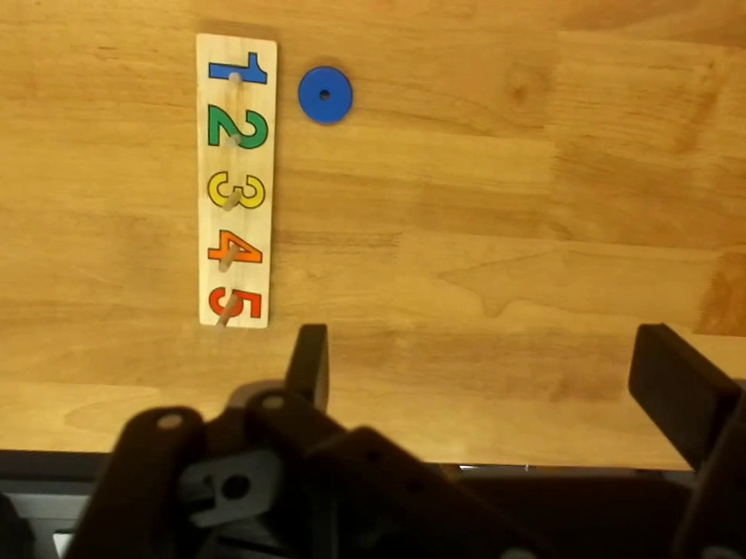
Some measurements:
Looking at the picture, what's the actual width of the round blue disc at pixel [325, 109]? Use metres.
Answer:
0.039 m
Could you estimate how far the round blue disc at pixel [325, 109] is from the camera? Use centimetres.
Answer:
41.2 cm
